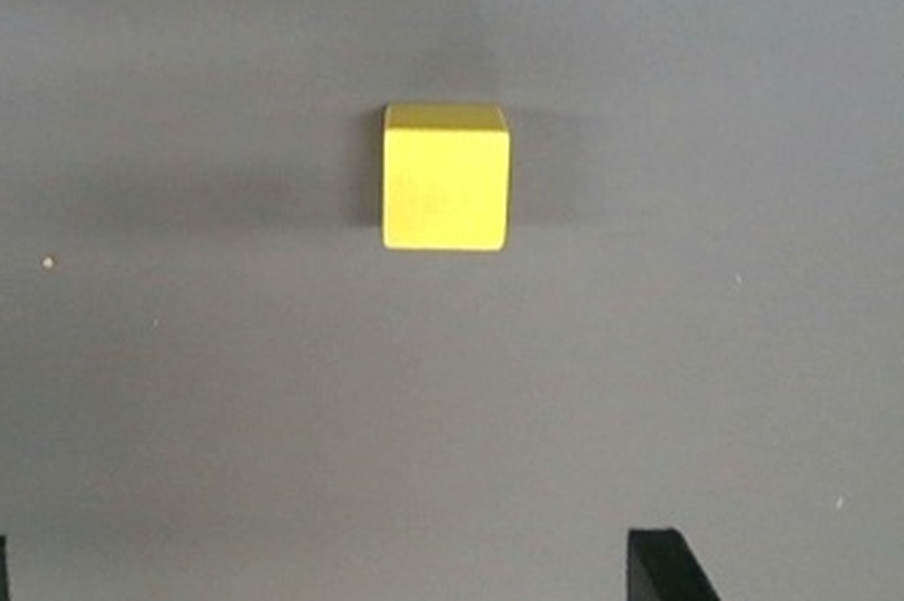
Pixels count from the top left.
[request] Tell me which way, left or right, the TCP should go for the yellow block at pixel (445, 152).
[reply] For alignment with the yellow block at pixel (445, 152), the direction of travel is right.
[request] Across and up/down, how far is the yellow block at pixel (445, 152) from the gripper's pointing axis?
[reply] To line the gripper up with the yellow block at pixel (445, 152) in its own frame, it should move 3.6 cm to the right and 3.7 cm up.
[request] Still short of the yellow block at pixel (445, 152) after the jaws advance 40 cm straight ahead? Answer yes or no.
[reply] no
